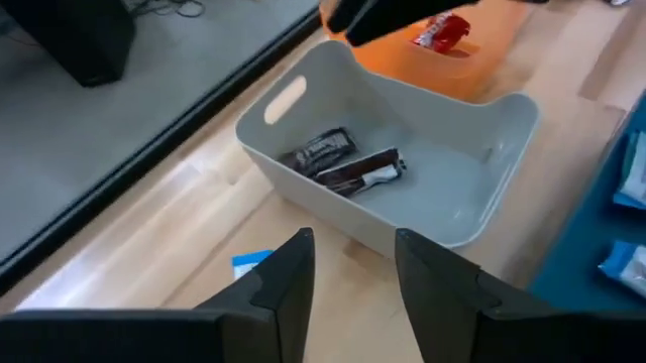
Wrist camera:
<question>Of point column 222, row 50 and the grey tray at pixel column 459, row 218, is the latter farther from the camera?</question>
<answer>No.</answer>
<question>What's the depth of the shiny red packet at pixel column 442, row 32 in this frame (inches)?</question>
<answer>13.7 in.</answer>
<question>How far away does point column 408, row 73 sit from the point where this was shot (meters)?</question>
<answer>0.324 m.</answer>
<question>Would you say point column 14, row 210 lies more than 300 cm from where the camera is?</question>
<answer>No.</answer>
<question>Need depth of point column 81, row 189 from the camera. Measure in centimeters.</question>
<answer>154.4 cm.</answer>
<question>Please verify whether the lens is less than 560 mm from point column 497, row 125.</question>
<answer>Yes.</answer>
